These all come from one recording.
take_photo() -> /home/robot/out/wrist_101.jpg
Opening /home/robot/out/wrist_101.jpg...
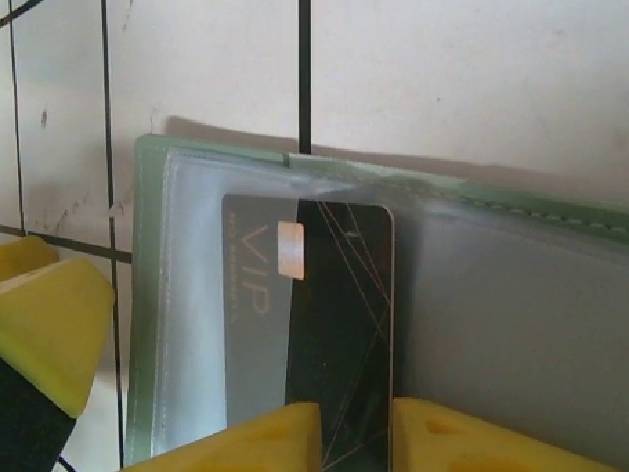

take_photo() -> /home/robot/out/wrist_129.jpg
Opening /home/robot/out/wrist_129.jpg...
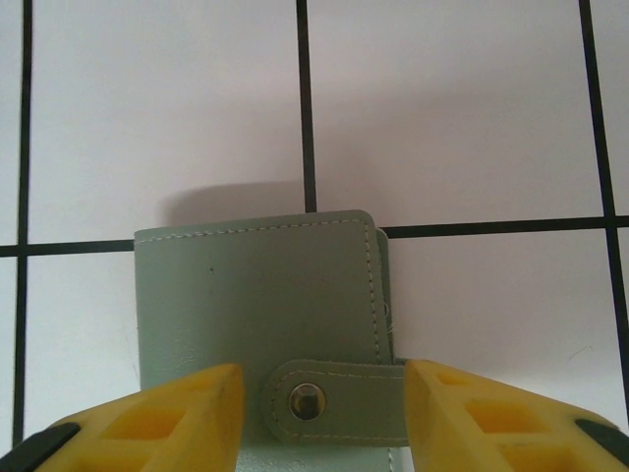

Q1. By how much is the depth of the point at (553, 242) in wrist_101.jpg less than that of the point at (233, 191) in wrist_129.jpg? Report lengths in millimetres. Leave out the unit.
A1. 53

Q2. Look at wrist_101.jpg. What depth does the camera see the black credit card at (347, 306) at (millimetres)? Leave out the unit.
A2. 104

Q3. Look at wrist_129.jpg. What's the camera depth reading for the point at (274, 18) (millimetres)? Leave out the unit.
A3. 138

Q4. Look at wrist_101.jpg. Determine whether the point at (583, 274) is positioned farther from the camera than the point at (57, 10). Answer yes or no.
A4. no

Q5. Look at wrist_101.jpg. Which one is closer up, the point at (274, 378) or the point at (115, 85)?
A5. point at (274, 378)

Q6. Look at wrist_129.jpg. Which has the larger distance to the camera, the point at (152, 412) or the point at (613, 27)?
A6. point at (613, 27)

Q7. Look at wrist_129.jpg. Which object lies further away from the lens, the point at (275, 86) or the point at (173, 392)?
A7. point at (275, 86)

